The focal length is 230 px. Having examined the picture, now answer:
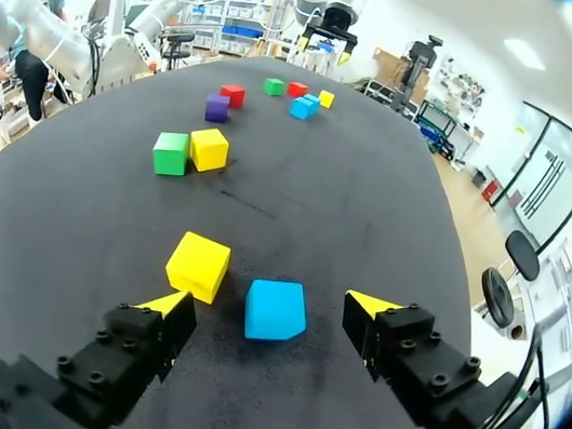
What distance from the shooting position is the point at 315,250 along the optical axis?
0.192 m

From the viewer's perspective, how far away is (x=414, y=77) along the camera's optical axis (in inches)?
74.22

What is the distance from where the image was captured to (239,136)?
0.277m

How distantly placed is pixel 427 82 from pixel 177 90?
12.924 ft

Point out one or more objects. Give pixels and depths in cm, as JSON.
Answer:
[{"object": "blue cube", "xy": [275, 309], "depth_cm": 11.7}, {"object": "yellow cube", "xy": [198, 266], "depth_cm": 12.1}]

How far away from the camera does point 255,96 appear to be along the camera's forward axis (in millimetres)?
396

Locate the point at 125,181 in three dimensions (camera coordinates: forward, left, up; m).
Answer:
(0.175, 0.150, 0.032)

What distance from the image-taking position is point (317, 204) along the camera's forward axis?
9.17 inches

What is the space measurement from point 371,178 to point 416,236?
104 mm

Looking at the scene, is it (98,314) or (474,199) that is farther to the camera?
(474,199)

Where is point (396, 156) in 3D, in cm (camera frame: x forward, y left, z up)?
(40.8, -22.0, 11.6)

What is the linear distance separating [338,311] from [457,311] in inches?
6.50

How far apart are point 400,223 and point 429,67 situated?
264.2 centimetres

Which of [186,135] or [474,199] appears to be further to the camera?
[474,199]

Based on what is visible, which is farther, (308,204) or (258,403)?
(308,204)

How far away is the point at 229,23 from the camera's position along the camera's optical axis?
11.079 ft

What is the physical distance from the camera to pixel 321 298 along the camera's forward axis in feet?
0.531

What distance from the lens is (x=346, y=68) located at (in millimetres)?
3404
